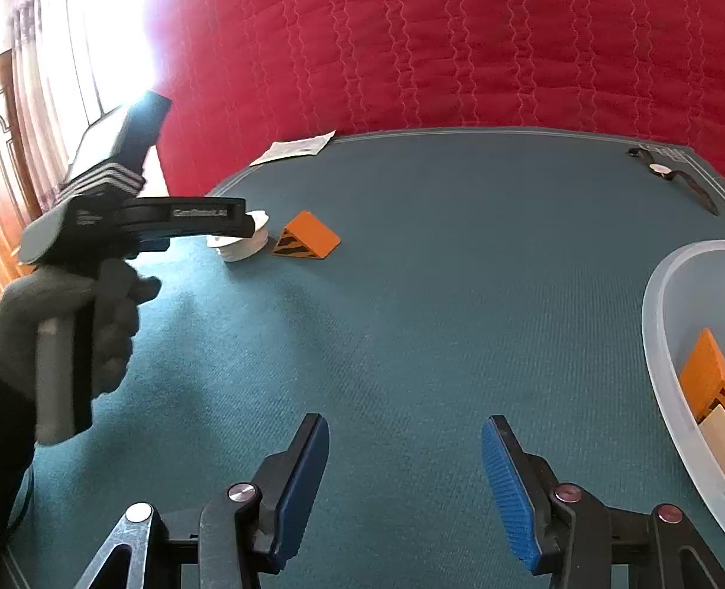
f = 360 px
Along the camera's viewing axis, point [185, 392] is 21 cm out.
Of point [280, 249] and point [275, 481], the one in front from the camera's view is point [275, 481].
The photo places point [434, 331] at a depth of 20 cm.
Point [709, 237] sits 21 cm from the camera.
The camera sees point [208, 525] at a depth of 6 cm.
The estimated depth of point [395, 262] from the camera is 26 cm.
